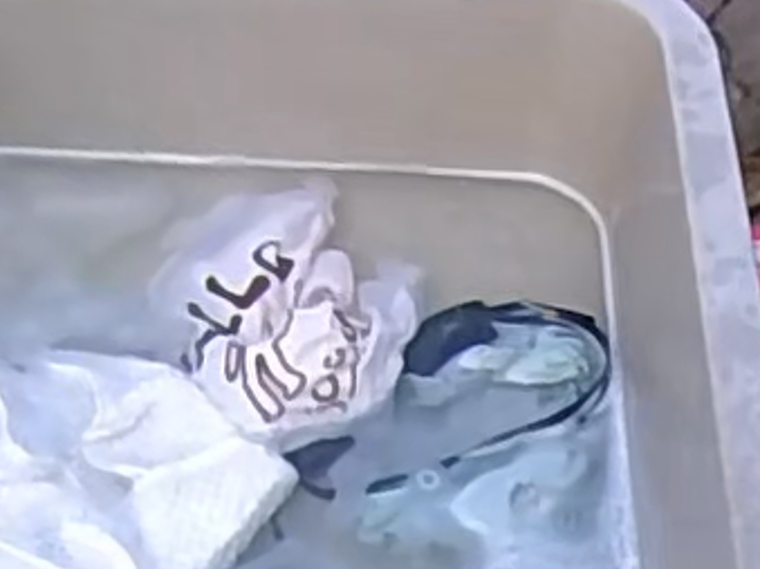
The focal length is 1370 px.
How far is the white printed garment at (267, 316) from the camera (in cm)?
81.7
